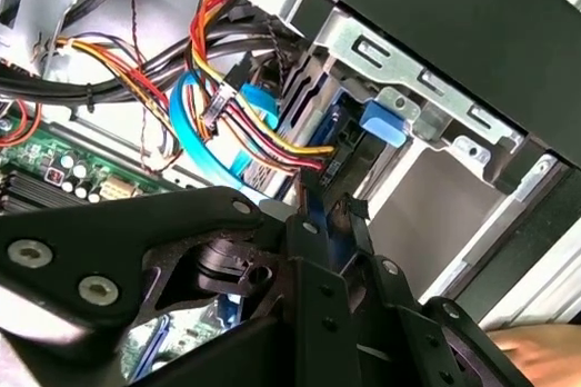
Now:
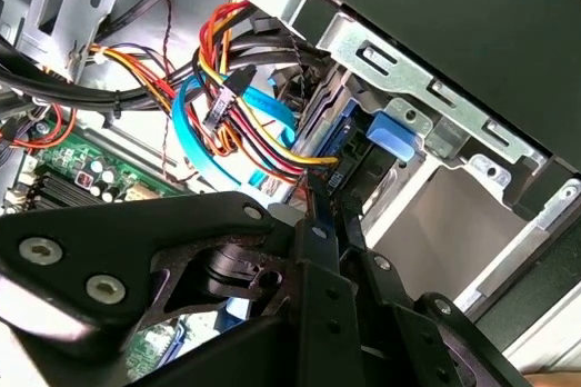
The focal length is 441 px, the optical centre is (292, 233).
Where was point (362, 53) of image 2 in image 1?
[357, 48]
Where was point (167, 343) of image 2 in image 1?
[151, 332]
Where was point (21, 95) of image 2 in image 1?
out of view
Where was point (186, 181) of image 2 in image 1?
[161, 171]
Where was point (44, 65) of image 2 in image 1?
[8, 59]
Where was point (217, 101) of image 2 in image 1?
[216, 97]
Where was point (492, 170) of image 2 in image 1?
[474, 150]
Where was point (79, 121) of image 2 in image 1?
[44, 116]
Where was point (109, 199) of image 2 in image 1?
[83, 194]
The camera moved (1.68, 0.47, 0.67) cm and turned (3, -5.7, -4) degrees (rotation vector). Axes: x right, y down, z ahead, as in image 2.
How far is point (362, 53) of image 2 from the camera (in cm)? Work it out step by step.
In image 1: (357, 48)
Lens distortion: small
With the camera's turn undone = (357, 48) rotated by (-3, 5.7, 4) degrees = (413, 77)
Parallax in x = 413 - 362 = 51 px
Pixels from centre = 413 - 292 = 121 px
Depth = (focal length * move right - pixels from centre * move ahead) / parallax = (441 * 1.68 - 121 * 0.67) / 51 = (740.88 - 81.07) / 51 = 659.81 / 51 = 12.9 cm
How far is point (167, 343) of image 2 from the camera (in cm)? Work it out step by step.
In image 1: (151, 332)
Lens distortion: small
With the camera's turn undone = (151, 332) rotated by (-3, 5.7, 4) degrees = (189, 345)
Parallax in x = 189 - 167 = 22 px
Pixels from centre = 189 - 292 = -103 px
Depth = (focal length * move right - pixels from centre * move ahead) / parallax = (441 * 1.68 - (-103) * 0.67) / 22 = (740.88 - (-69.01)) / 22 = 809.89 / 22 = 36.8 cm
